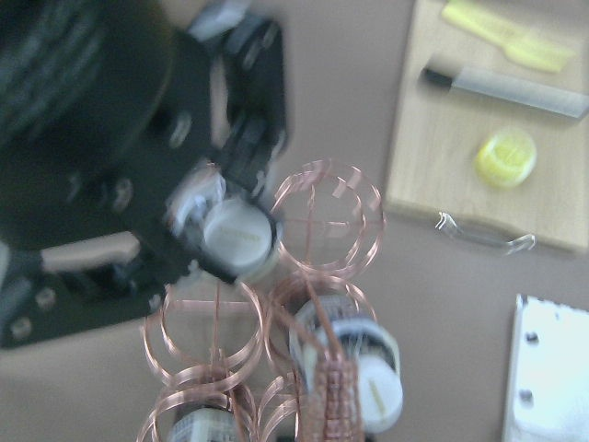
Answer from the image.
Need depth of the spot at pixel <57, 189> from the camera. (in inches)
Approximately 3.4 in.
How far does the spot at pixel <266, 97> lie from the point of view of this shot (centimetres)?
Approximately 16.2 cm.
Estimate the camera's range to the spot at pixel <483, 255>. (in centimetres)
Approximately 48.6 cm.
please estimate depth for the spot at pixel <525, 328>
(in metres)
Approximately 0.456 m.
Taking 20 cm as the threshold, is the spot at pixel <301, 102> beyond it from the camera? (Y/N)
Y.
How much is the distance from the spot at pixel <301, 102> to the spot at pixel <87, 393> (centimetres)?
Approximately 38.8 cm.
